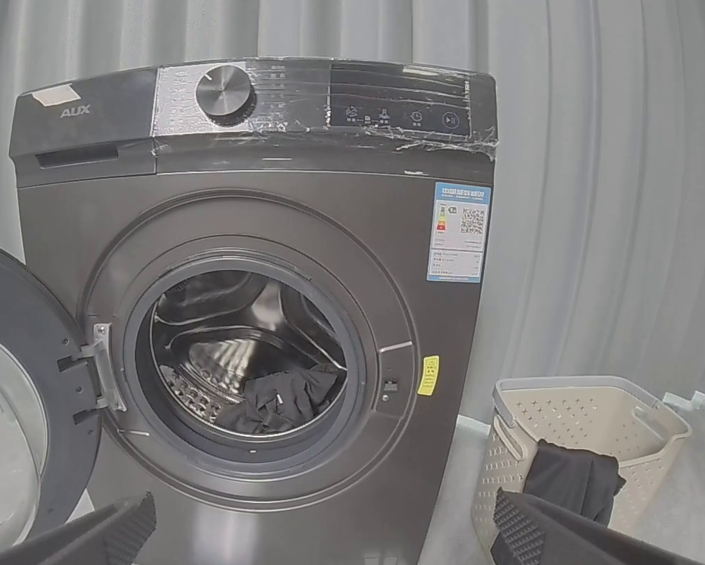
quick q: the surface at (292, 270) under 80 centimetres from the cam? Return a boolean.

True

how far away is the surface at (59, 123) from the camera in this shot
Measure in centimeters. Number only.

33.0

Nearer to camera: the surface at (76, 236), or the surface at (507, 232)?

surface at (76, 236)

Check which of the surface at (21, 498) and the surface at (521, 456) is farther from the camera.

surface at (521, 456)

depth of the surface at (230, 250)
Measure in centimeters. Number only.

39.8

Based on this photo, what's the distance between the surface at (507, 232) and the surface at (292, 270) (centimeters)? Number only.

79.8

